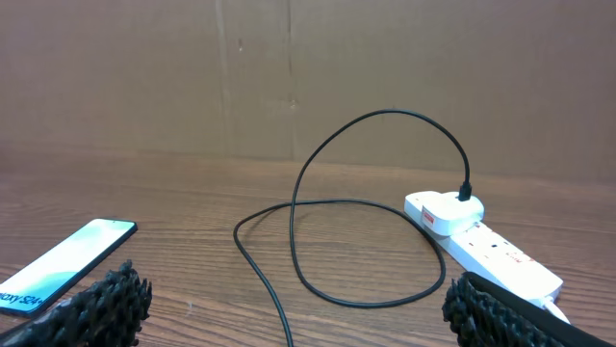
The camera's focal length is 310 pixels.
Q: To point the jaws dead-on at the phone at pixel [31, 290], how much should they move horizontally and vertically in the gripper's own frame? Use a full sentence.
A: To line the gripper up with the phone at pixel [31, 290] in its own frame, it should move 29.8cm left and 18.5cm down.
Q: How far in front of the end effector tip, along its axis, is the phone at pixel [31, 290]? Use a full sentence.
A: The forward distance from the fingertips along the gripper's pointing direction to the phone at pixel [31, 290] is 17.8cm.
